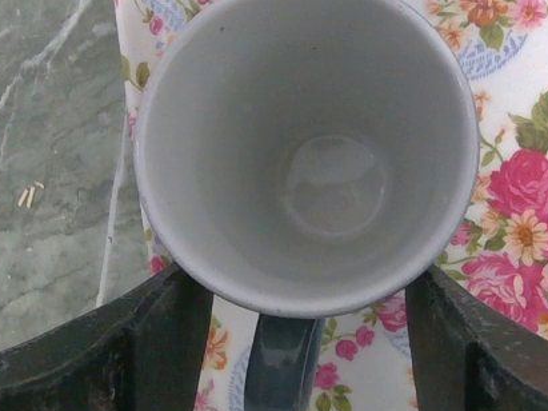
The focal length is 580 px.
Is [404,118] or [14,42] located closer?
[404,118]

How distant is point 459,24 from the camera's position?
0.20 m

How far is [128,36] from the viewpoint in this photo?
20.3 centimetres

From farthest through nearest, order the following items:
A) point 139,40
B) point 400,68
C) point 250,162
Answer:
point 139,40 > point 250,162 > point 400,68

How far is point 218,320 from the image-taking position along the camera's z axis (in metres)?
0.20

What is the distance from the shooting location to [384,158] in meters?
0.17

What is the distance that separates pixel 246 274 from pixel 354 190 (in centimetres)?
6.6

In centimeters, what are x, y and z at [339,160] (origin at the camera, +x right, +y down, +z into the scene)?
(2.0, -1.4, 17.6)

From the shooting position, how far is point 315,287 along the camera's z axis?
0.393 feet

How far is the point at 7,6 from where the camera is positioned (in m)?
0.23

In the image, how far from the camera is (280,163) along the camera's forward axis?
17.4cm

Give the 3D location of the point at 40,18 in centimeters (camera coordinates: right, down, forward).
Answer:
(-8.8, -7.1, 22.6)

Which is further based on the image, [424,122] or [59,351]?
[424,122]

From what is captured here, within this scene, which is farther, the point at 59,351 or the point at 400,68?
the point at 400,68

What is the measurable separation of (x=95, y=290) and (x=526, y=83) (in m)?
0.17

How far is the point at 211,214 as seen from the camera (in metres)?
0.13

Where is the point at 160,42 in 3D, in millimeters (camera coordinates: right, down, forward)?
(-41, -60, 214)

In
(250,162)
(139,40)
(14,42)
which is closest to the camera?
(250,162)

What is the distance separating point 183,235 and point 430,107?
0.06m

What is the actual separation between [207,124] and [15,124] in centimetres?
11.9

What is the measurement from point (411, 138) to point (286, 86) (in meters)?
0.04

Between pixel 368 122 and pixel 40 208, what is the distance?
0.13 metres

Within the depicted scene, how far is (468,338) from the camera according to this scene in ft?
0.28
